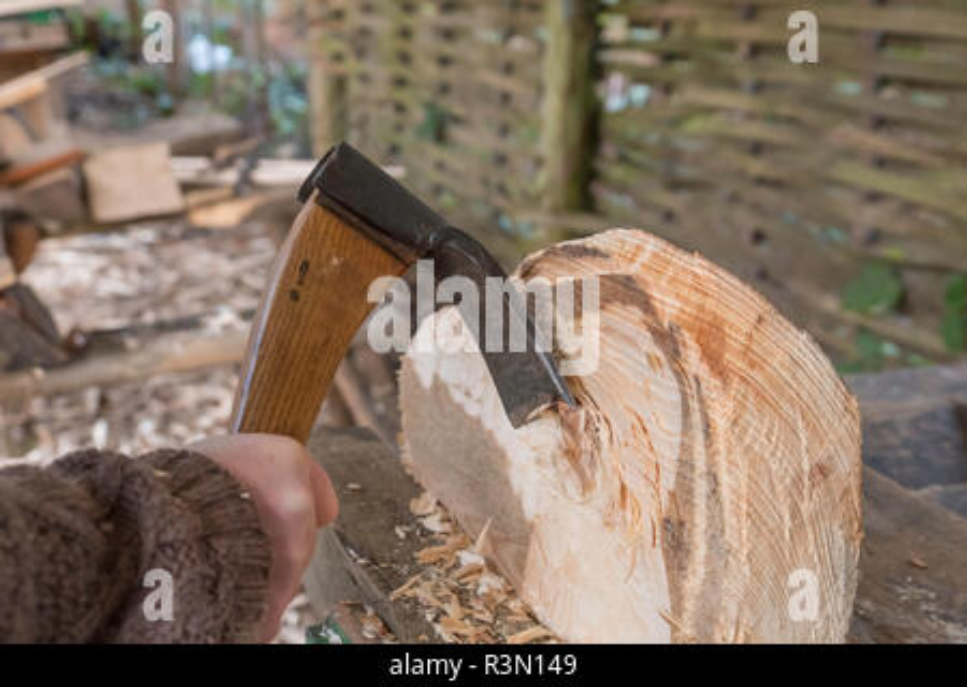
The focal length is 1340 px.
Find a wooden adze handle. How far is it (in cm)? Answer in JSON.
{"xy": [306, 323], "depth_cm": 71.5}
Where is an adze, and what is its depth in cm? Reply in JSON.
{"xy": [336, 299], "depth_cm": 71.5}
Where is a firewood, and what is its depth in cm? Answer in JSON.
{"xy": [654, 458], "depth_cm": 67.6}
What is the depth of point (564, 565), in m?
0.758
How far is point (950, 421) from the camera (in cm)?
103.2
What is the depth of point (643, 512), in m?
0.693
